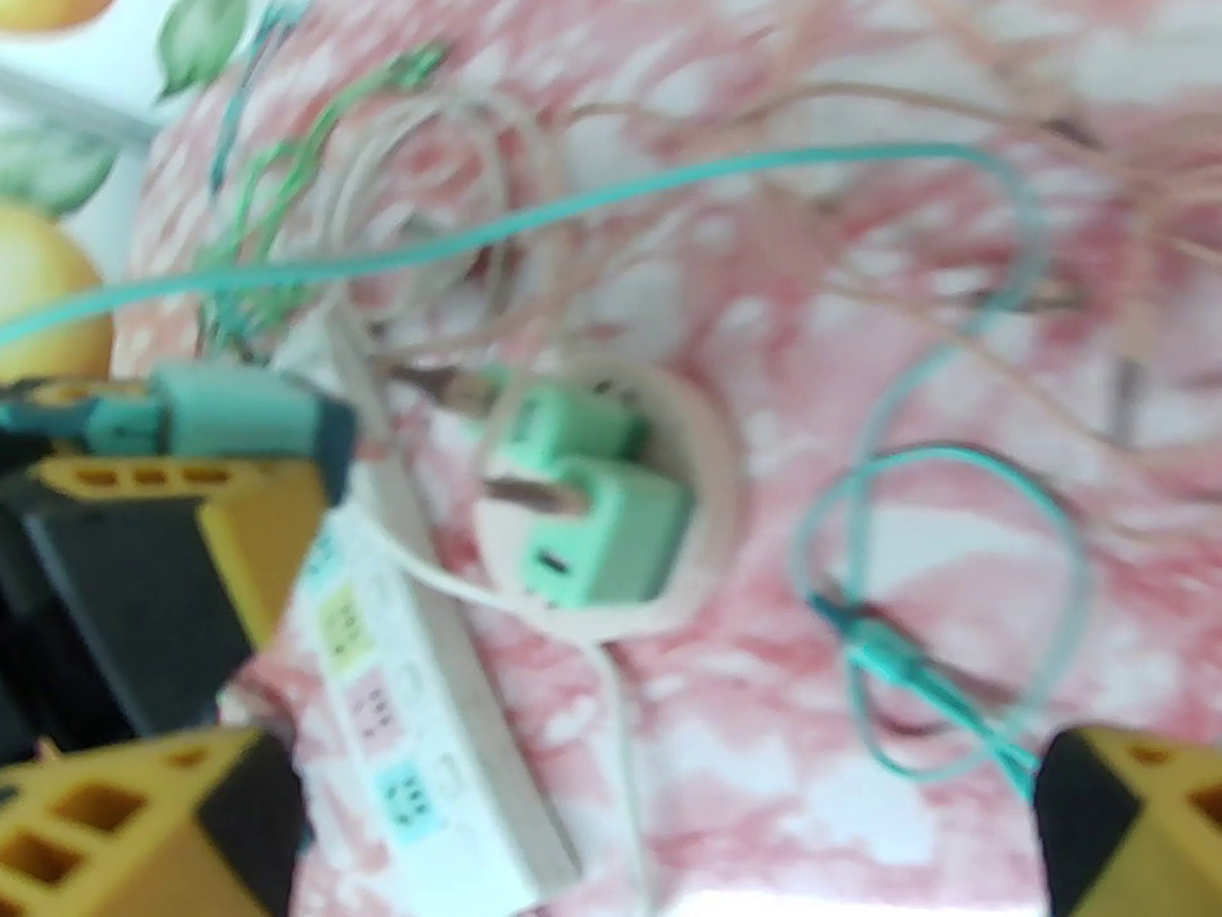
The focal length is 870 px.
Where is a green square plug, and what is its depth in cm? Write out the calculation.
Location: (613, 554)
Endpoints: (580, 607), (632, 465)
Span in pixels = sqrt((632 - 580)^2 + (607 - 465)^2) = 151 px
Actual span ≈ 4.2 cm
Depth = focal length * actual span / span in pixels = 870 * 4.2 / 151 = 24.2 cm
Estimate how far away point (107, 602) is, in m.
0.125
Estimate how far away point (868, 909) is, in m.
0.234
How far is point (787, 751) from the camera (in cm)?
26.3
